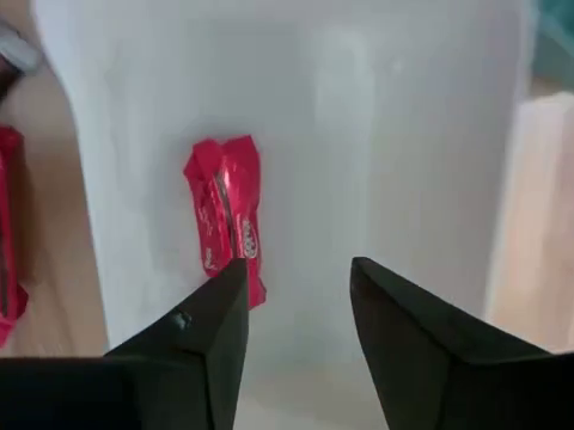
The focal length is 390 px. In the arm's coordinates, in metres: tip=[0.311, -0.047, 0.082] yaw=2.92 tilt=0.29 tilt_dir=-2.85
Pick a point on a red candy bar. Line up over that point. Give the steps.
Red candy bar: pixel (223, 172)
Spot straight below the gripper: (257, 221)
Error right in the image ~ -0.015 m
Error up in the image ~ 0.022 m
Image right, in the arm's axes = (cos(yaw), sin(yaw)) = (cos(2.92), sin(2.92)) = (-0.976, 0.220)
Image up, in the arm's axes = (-sin(yaw), cos(yaw)) = (-0.220, -0.976)
Move = error right * image right + error up * image up = -0.015 * (-0.976, 0.220) + 0.022 * (-0.220, -0.976) = (0.010, -0.025) m
Target = tip + move = (0.311, -0.047) + (0.010, -0.025) = (0.321, -0.072) m
Distance to move = sqrt(0.010**2 + (-0.025)**2) = 0.027 m
Lined up already (within 0.02 m)? 0.027 >= 0.02, so no
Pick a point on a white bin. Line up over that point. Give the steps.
White bin: pixel (372, 85)
Spot straight below the gripper: (257, 221)
Error right in the image ~ 0.061 m
Error up in the image ~ 0.061 m
Image right, in the arm's axes = (cos(yaw), sin(yaw)) = (cos(2.92), sin(2.92)) = (-0.976, 0.220)
Image up, in the arm's axes = (-sin(yaw), cos(yaw)) = (-0.220, -0.976)
Move = error right * image right + error up * image up = 0.061 * (-0.976, 0.220) + 0.061 * (-0.220, -0.976) = (-0.073, -0.046) m
Target = tip + move = (0.311, -0.047) + (-0.073, -0.046) = (0.238, -0.093) m
Distance to move = sqrt((-0.073)**2 + (-0.046)**2) = 0.086 m
Lined up already (within 0.02 m)? 0.086 >= 0.02, so no
